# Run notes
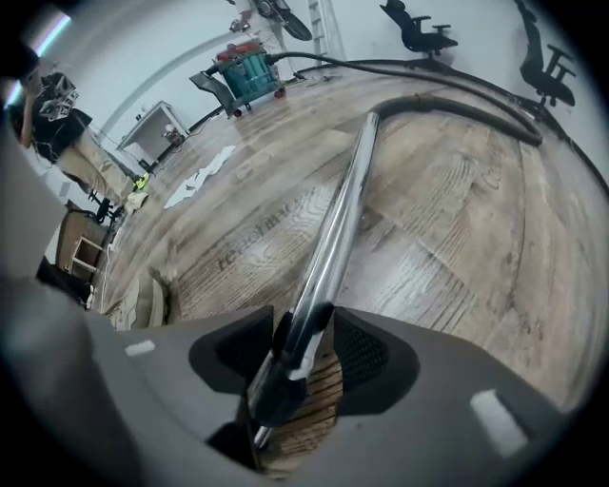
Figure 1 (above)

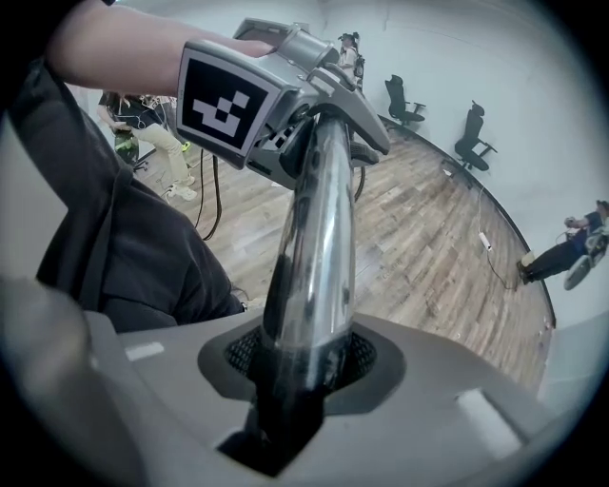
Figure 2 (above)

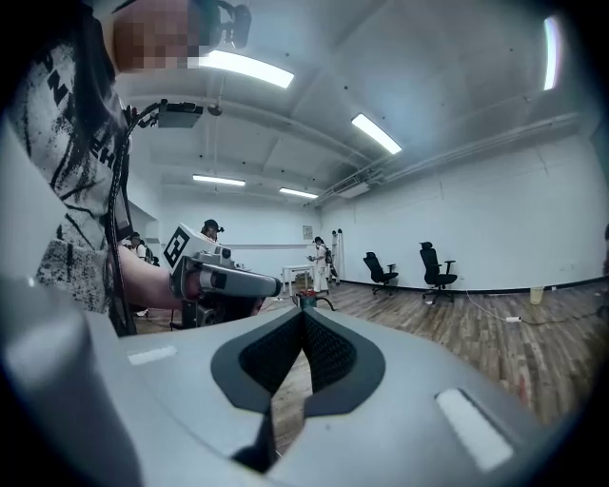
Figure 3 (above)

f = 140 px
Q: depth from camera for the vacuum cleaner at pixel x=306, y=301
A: 2375 mm
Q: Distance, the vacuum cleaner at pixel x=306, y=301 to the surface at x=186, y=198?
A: 4312 mm
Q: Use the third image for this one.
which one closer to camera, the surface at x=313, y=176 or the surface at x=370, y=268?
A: the surface at x=370, y=268
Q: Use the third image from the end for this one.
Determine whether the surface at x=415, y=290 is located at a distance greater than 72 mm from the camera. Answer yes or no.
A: yes
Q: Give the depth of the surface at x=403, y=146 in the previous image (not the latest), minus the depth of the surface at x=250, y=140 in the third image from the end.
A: 1415 mm
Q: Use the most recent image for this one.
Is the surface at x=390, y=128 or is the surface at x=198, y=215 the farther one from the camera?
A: the surface at x=198, y=215
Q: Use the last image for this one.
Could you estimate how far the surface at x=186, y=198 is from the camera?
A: 3438 mm
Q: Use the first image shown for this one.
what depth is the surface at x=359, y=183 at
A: 126 mm
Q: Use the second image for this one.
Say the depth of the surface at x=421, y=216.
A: 1100 mm
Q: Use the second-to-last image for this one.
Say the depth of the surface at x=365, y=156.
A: 133 mm
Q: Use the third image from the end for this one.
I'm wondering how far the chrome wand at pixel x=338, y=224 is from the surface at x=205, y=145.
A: 890 mm
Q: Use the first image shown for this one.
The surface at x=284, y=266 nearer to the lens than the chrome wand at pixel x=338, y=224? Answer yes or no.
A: no
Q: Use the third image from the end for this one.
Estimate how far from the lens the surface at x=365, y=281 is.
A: 117 mm
